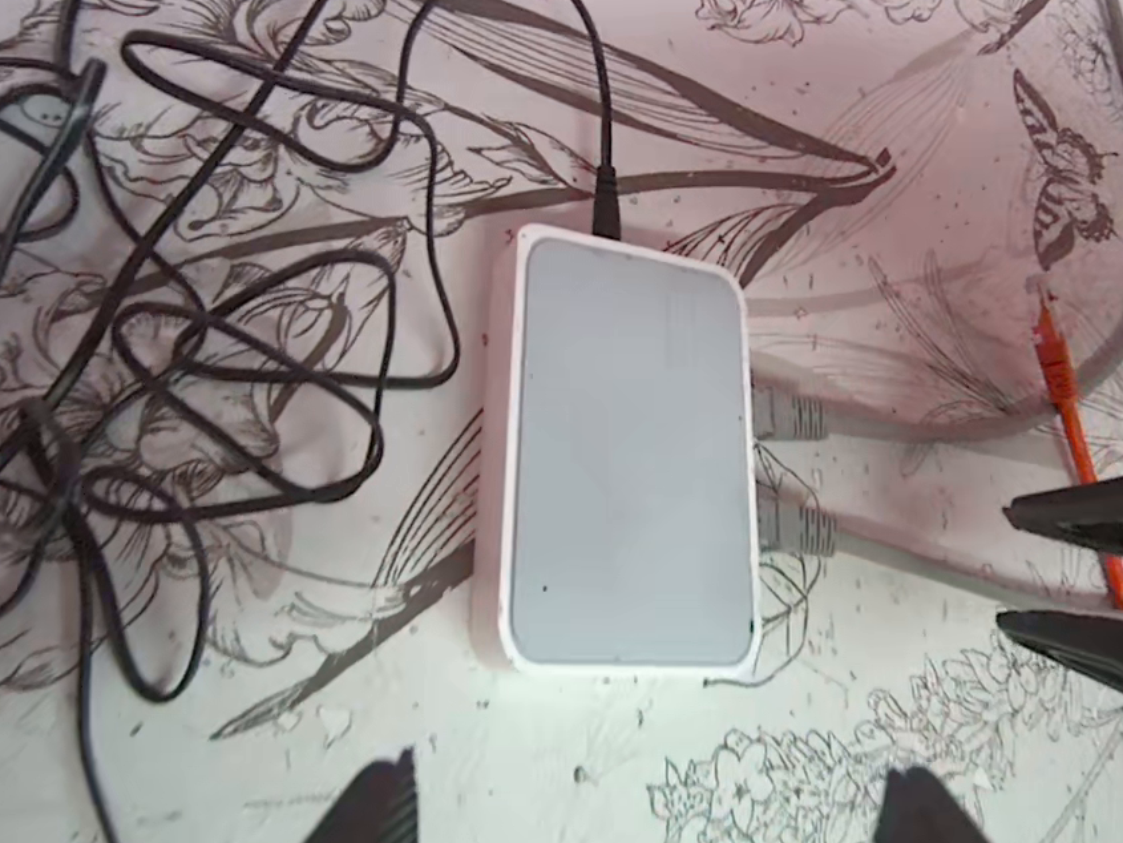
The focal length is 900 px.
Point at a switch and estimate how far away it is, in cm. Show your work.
Position in the image: (622, 454)
Opposite edges: (614, 676), (628, 245)
Apparent size = sqrt((628 - 614)^2 + (676 - 245)^2) = 431 px
Actual size ≈ 10.3 cm
Distance from the camera = focal length * actual size / apparent size = 900 * 10.3 / 431 = 21.5 cm
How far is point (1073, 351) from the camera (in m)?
0.352
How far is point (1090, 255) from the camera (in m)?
0.378
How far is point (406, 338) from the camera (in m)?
0.233
